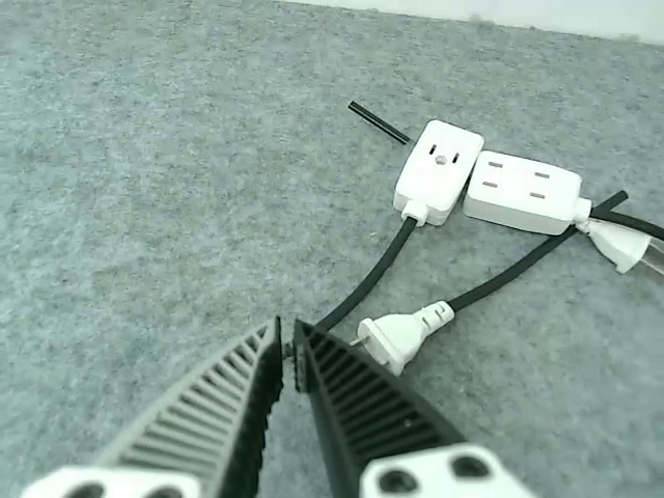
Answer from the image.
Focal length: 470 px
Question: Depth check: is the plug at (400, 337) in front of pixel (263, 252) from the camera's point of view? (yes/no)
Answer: Yes.

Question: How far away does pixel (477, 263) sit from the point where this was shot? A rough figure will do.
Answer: Approx. 224mm.

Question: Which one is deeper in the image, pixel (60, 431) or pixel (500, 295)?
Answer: Pixel (500, 295).

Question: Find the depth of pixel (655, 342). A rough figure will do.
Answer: Approx. 206mm.

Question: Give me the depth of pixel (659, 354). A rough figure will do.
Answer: Approx. 203mm.

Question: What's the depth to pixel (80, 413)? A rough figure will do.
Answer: Approx. 168mm.

